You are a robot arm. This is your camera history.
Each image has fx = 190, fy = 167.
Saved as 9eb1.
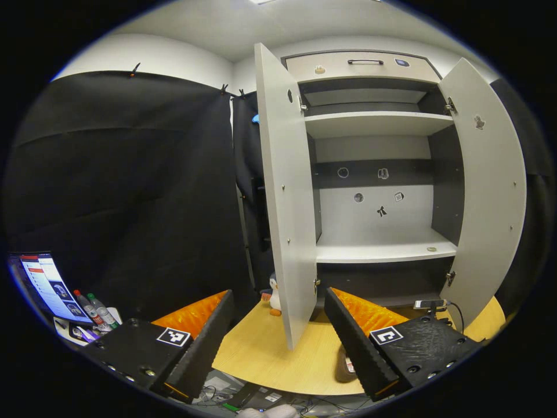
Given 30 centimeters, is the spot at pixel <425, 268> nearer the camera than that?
no
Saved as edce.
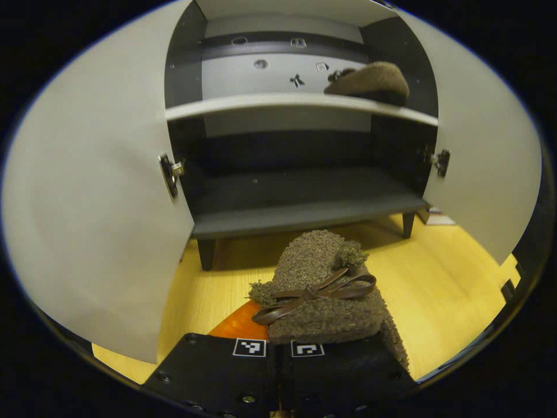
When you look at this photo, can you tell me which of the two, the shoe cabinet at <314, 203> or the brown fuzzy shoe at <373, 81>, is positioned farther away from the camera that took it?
the shoe cabinet
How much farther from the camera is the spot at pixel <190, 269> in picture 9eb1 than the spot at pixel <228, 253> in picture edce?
45.2 centimeters
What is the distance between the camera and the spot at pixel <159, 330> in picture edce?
13.4 centimeters
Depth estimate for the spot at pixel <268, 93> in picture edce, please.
41.3 centimeters
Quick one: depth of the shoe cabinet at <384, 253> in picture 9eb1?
48.5 centimeters
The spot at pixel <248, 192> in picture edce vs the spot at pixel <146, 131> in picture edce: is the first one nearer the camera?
no
